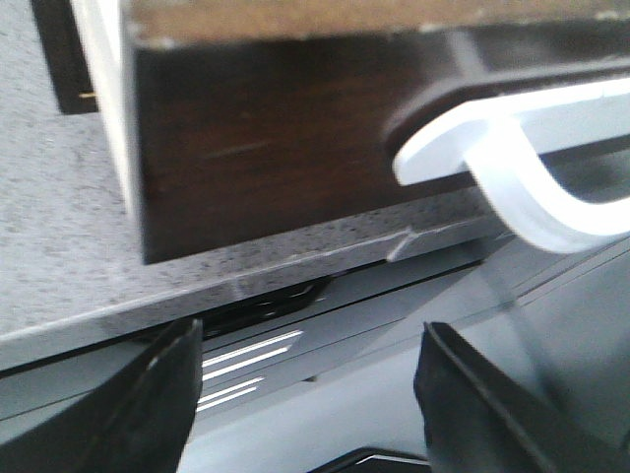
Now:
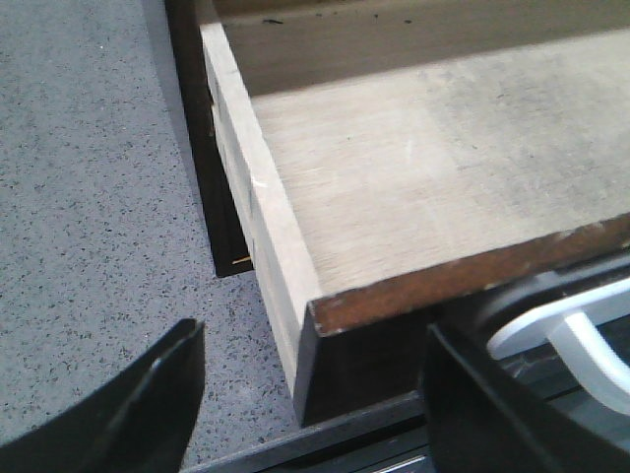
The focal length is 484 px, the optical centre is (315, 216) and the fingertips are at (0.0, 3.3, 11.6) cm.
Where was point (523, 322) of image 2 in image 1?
[444, 126]
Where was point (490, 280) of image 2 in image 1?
[428, 19]
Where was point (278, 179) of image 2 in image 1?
out of view
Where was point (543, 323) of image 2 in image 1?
[465, 134]
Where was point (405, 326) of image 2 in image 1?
[292, 86]
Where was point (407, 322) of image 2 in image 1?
[296, 72]
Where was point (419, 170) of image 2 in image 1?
out of view
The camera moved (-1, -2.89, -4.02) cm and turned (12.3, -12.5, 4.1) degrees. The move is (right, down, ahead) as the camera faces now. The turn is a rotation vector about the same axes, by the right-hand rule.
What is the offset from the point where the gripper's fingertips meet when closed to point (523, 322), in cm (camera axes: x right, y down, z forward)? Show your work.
Same point in image 1: (444, 126)
Lens distortion: small
Without the rotation = (444, 126) rotated by (-12.3, 12.5, -4.1) degrees = (559, 215)
Parallax in y = 215 - 322 = -107 px
Pixels from centre = 215 - 216 = -1 px
Depth = (focal length × move down - pixels from centre × move ahead) / parallax = (484 × (-2.89) - (-1) × (-4.02)) / (-107) = (-1398.76 - 4.02) / (-107) = -1402.78 / (-107) = 13.1 cm
Right of the camera = (x - centre x) × depth / focal length = (523 - 315) × 13.1 / 484 = 5.6 cm
Down from the camera = (y - centre y) × depth / focal length = (322 - 216) × 13.1 / 484 = 2.9 cm
Offset = (right, down, depth) - fingertips = (5.6, 2.9, 13.1) - (0.0, 3.3, 11.6) = (5.6, -0.4, 1.5) cm
Would closing now pinch that exact spot? no
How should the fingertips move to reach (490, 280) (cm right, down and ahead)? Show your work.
Same point in image 1: (428, 19)
Lens distortion: small
Without the rotation = (428, 19) rotated by (-12.3, 12.5, -4.1) degrees = (524, 111)
Parallax in y = 111 - 280 = -169 px
Pixels from centre = 111 - 216 = -105 px
Depth = (focal length × move down - pixels from centre × move ahead) / parallax = (484 × (-2.89) - (-105) × (-4.02)) / (-169) = (-1398.76 - 422.1) / (-169) = -1820.86 / (-169) = 10.8 cm
Right of the camera = (x - centre x) × depth / focal length = (490 - 315) × 10.8 / 484 = 3.9 cm
Down from the camera = (y - centre y) × depth / focal length = (280 - 216) × 10.8 / 484 = 1.4 cm
Offset = (right, down, depth) - fingertips = (3.9, 1.4, 10.8) - (0.0, 3.3, 11.6) = (3.9, -1.9, -0.8) cm
Would closing now pinch that exact spot? no
